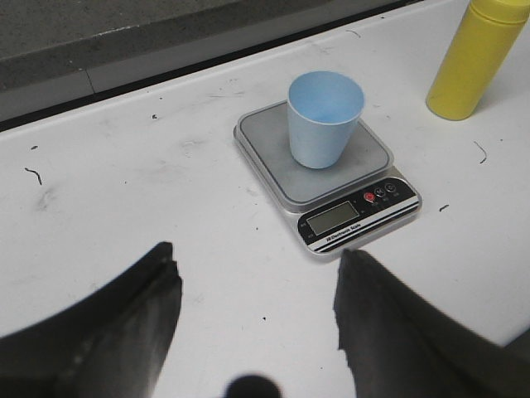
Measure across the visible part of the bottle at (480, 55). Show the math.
Physical size ≈ 6.1 cm
Opposite edges: (453, 39), (499, 67)
Size in pixels = √((499 − 453)² + (67 − 39)²) = 54 px
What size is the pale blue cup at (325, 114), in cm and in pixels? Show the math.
Physical size ≈ 9.8 cm
Opposite edges: (325, 71), (325, 167)
Size in pixels = 167 − 71 = 96 px
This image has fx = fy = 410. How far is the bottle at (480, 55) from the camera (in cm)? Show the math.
Distance = focal length × physical size ÷ size in pixels = 410 × 6.1 ÷ 54 = 46.3 cm
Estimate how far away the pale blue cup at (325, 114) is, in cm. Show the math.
Distance = focal length × physical size ÷ size in pixels = 410 × 9.8 ÷ 96 = 41.9 cm
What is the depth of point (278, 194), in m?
0.430
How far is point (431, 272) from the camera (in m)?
0.416
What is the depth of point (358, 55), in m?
0.630
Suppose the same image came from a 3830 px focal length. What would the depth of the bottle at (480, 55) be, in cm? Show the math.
Distance = focal length × physical size ÷ size in pixels = 3830 × 6.1 ÷ 54 = 432.6 cm
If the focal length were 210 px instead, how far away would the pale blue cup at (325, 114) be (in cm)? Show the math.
Distance = focal length × physical size ÷ size in pixels = 210 × 9.8 ÷ 96 = 21.4 cm
